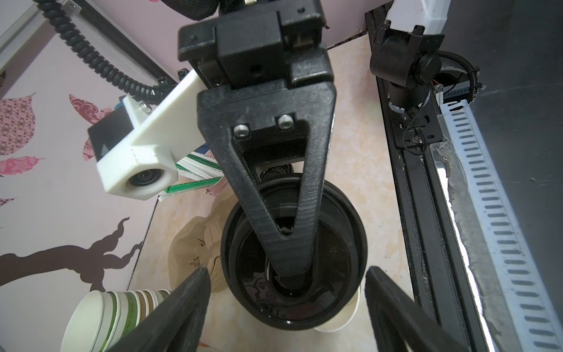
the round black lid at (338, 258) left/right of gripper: Right.
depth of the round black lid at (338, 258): 11 centimetres.
